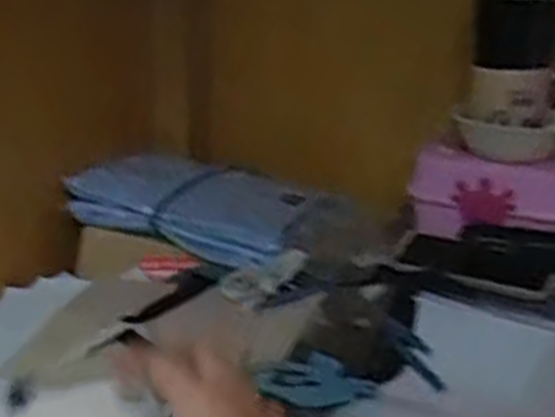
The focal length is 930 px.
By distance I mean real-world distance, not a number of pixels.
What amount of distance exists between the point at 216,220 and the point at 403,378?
293mm

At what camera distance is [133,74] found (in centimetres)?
122.3

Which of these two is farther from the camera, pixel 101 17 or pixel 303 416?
pixel 101 17

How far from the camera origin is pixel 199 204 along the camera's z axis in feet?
3.351

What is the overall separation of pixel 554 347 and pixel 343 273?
21.4 cm

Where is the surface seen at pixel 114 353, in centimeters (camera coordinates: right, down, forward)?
(-14.4, 12.8, 81.5)

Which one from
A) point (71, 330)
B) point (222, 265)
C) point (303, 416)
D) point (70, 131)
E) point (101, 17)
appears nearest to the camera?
point (303, 416)

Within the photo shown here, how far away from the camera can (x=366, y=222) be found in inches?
40.23

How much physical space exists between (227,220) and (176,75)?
300mm

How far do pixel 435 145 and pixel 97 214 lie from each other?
0.375m

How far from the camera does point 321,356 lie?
2.516ft

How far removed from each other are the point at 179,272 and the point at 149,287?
0.062 metres

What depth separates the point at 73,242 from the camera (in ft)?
3.419

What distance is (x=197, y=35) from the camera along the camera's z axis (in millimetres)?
1169

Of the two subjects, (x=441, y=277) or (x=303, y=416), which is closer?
(x=303, y=416)

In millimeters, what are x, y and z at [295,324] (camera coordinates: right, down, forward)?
(17, 109, 876)

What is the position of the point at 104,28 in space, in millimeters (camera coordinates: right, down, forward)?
(-221, -230, 1182)

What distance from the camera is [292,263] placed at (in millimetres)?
928

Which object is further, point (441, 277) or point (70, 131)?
point (70, 131)

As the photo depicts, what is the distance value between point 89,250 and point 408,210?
0.369 meters

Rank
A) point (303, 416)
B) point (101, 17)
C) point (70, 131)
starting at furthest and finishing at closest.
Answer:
point (70, 131)
point (101, 17)
point (303, 416)

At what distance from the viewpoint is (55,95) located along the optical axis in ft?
4.180

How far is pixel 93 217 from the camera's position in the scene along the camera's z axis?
3.360 feet
